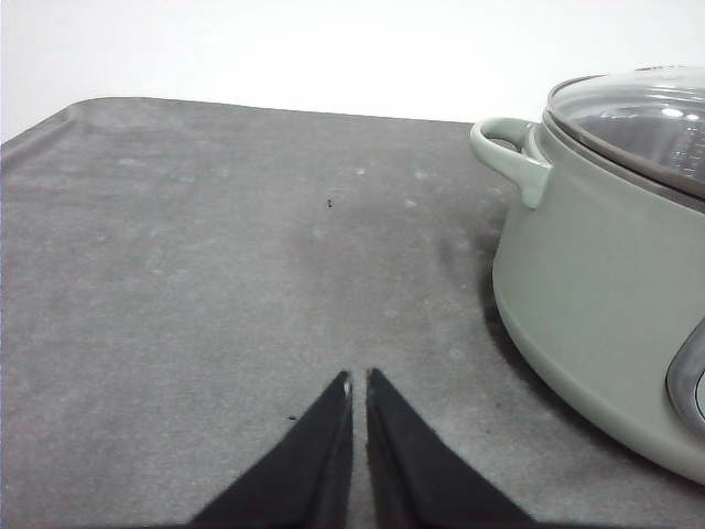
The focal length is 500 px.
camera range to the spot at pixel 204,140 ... 59.3 cm
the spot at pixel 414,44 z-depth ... 67.5 cm
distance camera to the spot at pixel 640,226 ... 20.2 cm
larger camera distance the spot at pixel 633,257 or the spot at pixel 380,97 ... the spot at pixel 380,97
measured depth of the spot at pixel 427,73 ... 69.7 cm
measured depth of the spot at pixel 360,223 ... 44.8 cm
